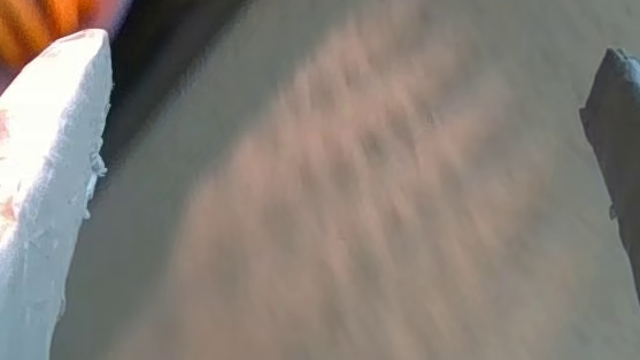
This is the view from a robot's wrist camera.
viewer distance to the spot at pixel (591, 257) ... 26.1 cm
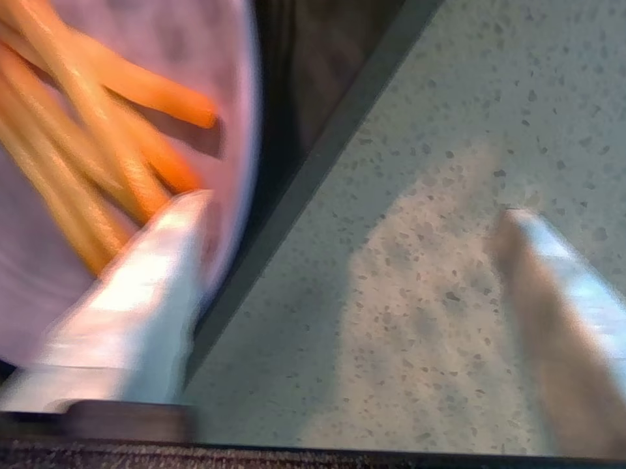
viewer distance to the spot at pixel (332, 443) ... 20.7 cm
